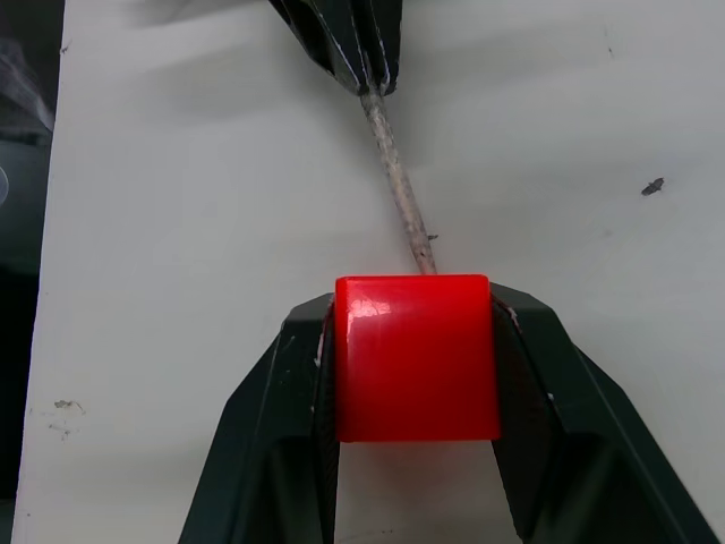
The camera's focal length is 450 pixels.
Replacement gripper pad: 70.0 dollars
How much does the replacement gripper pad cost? 70.0 dollars
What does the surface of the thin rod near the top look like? It has a mottled, greyish-brown surface.
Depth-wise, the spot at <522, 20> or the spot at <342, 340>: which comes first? the spot at <342, 340>
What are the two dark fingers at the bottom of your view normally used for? Gripping and holding objects
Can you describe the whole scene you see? A glossy red block sits between two dark gripper fingers over a whitish surface. Beyond it, a thin, mottled rod runs up to a black, angular object at the top. The left edge of the view is dark.
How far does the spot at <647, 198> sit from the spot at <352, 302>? roughly 0.089 m
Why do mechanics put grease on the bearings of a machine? Grease reduces friction and wear so the parts turn smoothly.
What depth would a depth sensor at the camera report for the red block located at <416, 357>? roughly 0.079 m
